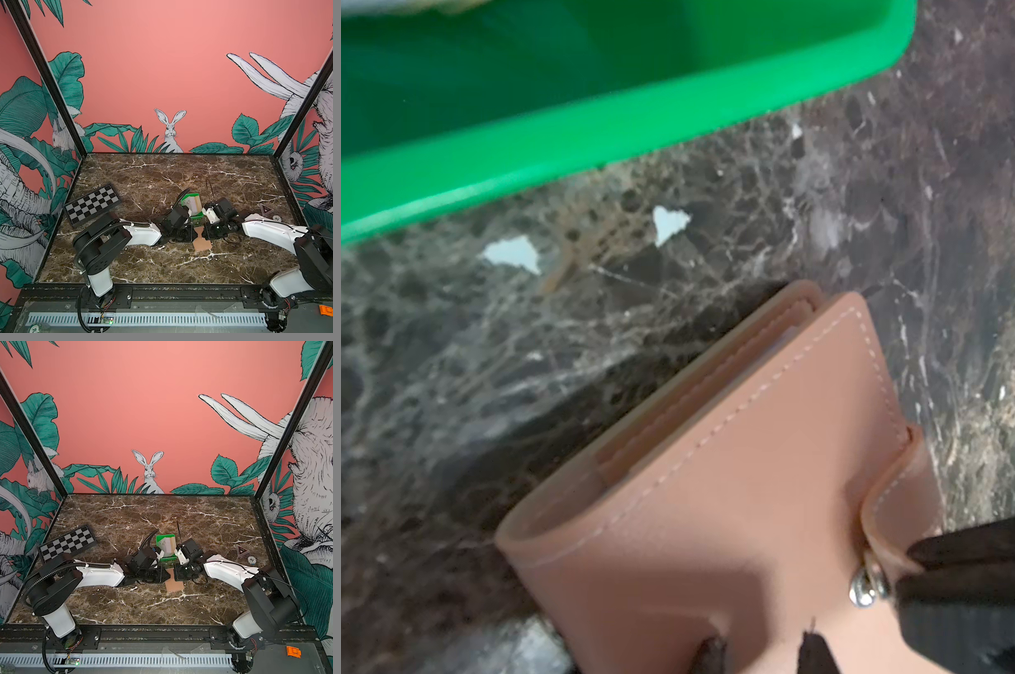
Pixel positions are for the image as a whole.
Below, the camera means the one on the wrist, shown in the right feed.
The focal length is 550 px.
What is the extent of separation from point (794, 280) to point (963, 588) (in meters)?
0.065

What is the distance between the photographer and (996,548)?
0.085 metres

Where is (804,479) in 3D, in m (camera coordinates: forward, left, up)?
(0.101, -0.024, -0.025)

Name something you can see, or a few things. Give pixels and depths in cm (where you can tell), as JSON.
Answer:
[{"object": "metal snap", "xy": [869, 586], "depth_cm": 10.9}, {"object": "green tray", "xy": [581, 85]}]

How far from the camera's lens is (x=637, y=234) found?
0.332 ft

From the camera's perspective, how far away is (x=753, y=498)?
0.094 metres

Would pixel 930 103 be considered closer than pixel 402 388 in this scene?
No

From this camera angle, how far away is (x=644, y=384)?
103 mm

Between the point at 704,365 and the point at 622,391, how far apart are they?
0.016 m

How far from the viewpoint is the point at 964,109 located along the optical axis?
15.2 cm

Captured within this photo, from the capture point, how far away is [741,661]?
95 millimetres

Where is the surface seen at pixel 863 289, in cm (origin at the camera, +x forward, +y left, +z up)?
(13.2, -4.6, 1.1)

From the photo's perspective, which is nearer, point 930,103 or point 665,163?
point 665,163

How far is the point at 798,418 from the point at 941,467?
78mm

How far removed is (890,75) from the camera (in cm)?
13.5

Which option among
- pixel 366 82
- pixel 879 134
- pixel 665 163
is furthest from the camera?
pixel 879 134

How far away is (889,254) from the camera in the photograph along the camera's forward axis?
0.137 m

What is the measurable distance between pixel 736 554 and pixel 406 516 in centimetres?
5.0
